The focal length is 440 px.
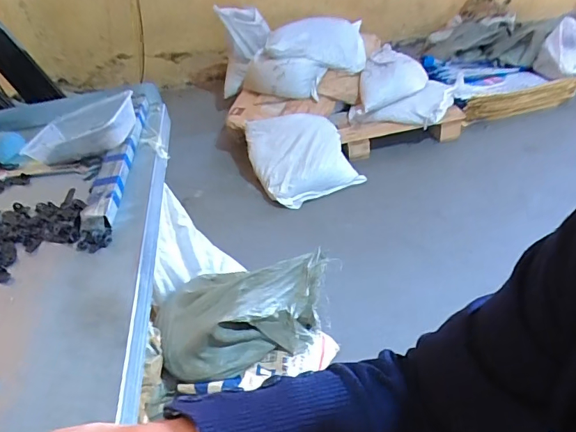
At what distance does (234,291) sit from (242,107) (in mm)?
1254

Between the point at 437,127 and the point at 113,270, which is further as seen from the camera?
the point at 437,127

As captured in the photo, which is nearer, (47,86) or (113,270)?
(113,270)

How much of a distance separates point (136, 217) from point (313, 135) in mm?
1602

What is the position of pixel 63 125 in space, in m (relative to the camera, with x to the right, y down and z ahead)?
(-0.349, -0.140, 0.682)

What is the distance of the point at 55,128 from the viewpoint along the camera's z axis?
680 millimetres

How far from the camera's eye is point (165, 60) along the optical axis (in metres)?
2.633

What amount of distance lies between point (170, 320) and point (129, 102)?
29.28 inches

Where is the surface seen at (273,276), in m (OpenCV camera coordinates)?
(-0.040, 0.168, 1.210)

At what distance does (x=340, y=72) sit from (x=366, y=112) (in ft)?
0.881

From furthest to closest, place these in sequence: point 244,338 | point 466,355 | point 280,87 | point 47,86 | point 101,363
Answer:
point 280,87, point 47,86, point 244,338, point 101,363, point 466,355

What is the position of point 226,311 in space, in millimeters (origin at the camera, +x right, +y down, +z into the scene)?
(-156, 243, 1117)

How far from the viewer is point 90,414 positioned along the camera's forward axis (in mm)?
333

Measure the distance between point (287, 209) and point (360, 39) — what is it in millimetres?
1184

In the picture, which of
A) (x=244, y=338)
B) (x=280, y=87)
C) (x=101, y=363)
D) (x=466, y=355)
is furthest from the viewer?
(x=280, y=87)

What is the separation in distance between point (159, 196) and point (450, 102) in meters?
2.074

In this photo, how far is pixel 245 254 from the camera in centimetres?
169.9

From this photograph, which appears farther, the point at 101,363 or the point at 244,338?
the point at 244,338

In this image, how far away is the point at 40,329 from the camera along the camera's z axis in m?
0.401

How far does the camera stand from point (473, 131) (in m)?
2.360

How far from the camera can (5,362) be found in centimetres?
37.8

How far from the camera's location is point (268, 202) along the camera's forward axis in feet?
6.257

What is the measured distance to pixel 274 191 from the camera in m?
1.872
